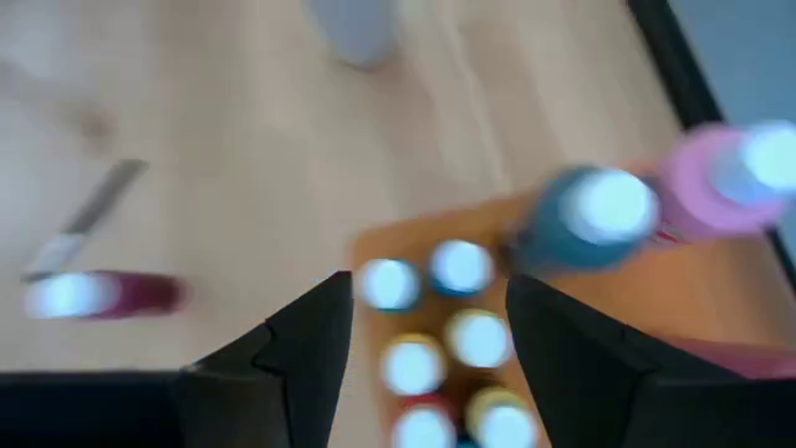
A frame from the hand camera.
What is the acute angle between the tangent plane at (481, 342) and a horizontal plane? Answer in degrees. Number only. 2
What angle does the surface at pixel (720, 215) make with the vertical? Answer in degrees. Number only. 52
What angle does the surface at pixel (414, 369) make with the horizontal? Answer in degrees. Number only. 1
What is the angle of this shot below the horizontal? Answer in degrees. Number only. 79
